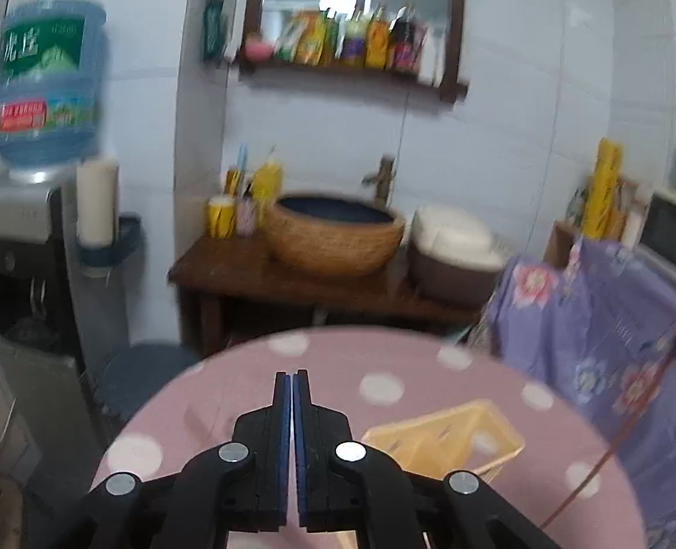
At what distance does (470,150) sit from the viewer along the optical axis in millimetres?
1167

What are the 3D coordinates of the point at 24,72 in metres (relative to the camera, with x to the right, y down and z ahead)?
(-0.600, -0.423, 0.424)

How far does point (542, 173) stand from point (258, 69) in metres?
1.09

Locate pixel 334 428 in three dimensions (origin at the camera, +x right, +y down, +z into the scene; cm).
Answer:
(0.0, 4.0, 8.8)

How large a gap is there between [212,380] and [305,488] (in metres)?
0.48

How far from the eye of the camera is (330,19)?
91.1cm

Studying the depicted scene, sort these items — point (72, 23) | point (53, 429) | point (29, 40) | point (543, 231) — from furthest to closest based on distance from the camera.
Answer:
1. point (543, 231)
2. point (53, 429)
3. point (72, 23)
4. point (29, 40)

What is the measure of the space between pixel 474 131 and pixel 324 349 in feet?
3.15

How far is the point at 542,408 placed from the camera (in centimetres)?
54.6

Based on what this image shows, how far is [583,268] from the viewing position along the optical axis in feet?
3.44

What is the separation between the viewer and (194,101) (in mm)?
818

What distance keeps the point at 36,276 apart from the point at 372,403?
0.72 meters

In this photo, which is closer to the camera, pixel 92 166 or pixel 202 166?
pixel 92 166

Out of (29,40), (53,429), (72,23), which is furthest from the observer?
(53,429)

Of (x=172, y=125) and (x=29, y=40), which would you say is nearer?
(x=29, y=40)

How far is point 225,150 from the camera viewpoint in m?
1.14

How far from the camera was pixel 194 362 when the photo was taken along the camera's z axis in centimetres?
91.4

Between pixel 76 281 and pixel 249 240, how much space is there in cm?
54.3

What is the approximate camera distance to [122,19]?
60.0 cm

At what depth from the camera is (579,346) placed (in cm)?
92.9

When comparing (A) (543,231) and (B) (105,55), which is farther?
(A) (543,231)

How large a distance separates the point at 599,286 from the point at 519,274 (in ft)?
1.24

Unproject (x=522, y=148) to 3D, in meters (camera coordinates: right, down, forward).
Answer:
(0.694, -0.466, 1.162)
